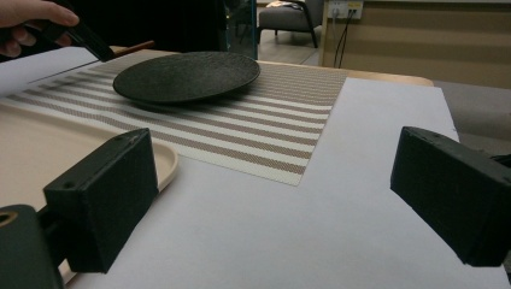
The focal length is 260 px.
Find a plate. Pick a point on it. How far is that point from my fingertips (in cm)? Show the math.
Where the fingertips would meet: pixel (275, 159), depth ~ 11.2 cm
Plate: pixel (186, 75), depth ~ 41.0 cm
Ahead = object depth - fingertip depth = 41.0 - 11.2 = 29.8 cm
Right of the fingertips ~ -11.7 cm
Down from the fingertips ~ -11.5 cm
Distance = sqrt(ahead**2 + right**2 + down**2) = sqrt(29.8**2 + (-11.7)**2 + (-11.5)**2) = 34.0 cm
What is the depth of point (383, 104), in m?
0.325
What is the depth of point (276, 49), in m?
3.167
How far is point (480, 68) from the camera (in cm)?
123.6
